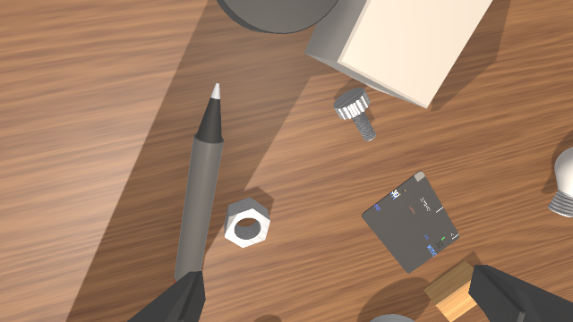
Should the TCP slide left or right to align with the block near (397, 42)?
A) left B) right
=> B
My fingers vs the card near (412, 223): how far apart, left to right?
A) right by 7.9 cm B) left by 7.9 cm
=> A
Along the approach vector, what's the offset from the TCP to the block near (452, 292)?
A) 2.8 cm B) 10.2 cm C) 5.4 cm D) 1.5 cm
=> B
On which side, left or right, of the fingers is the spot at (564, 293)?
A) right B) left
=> A
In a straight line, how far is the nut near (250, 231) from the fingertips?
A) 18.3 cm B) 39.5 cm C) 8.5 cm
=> C
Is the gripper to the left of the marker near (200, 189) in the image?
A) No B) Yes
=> A
